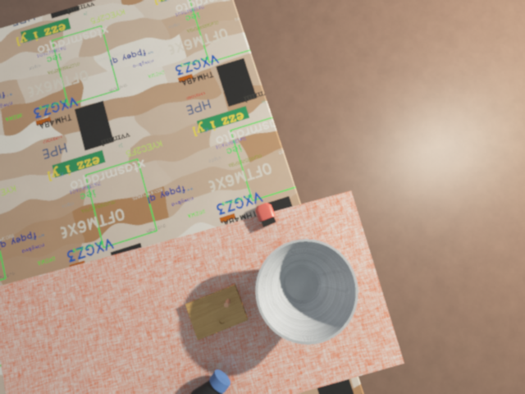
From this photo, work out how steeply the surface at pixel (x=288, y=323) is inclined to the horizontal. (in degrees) 55
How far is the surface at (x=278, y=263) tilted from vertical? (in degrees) 36
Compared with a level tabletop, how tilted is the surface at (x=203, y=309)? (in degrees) 0
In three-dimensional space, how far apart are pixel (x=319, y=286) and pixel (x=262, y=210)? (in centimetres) 15.2
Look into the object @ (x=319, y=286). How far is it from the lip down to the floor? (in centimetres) 5.9
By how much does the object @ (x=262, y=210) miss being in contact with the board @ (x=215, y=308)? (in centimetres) 10.3
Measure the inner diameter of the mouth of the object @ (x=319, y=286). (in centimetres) 13.9
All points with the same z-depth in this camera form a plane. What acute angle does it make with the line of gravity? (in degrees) 83
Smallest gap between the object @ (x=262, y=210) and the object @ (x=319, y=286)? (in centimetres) 5.6
